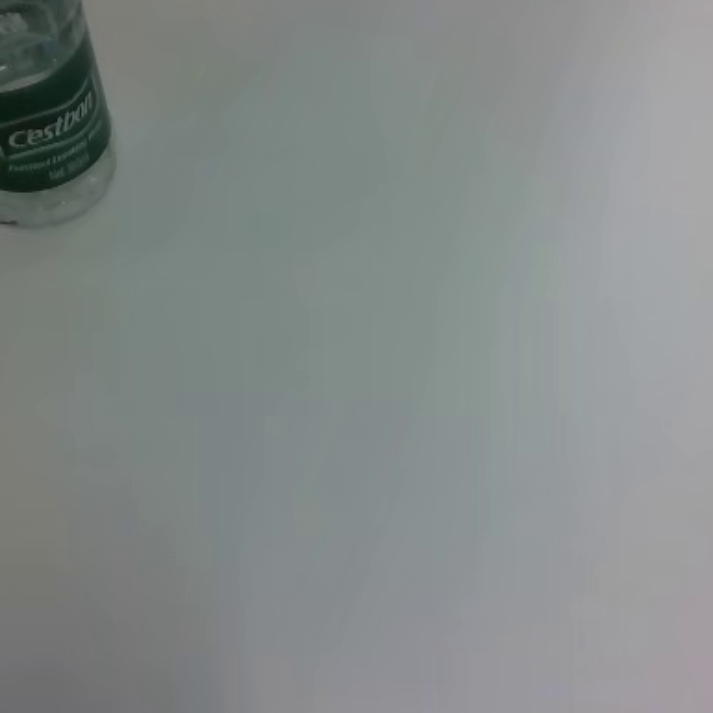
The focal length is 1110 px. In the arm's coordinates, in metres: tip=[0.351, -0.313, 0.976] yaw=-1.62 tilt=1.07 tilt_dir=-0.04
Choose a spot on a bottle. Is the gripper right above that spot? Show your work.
Bottle: pixel (8, 84)
Where the gripper would land: below the image
Error right in the image ~ -0.101 m
Error up in the image ~ 0.234 m
Image right, in the arm's axes = (cos(yaw), sin(yaw)) = (cos(-1.62), sin(-1.62)) = (-0.049, -0.999)
Image up, in the arm's axes = (-sin(yaw), cos(yaw)) = (0.999, -0.049)
Move = error right * image right + error up * image up = -0.101 * (-0.049, -0.999) + 0.234 * (0.999, -0.049) = (0.239, 0.089) m
Target = tip + move = (0.351, -0.313) + (0.239, 0.089) = (0.590, -0.224) m
Length of the move = sqrt(0.239**2 + 0.089**2) = 0.255 m
Lined up (within 0.02 m)? 0.255 >= 0.02, so no
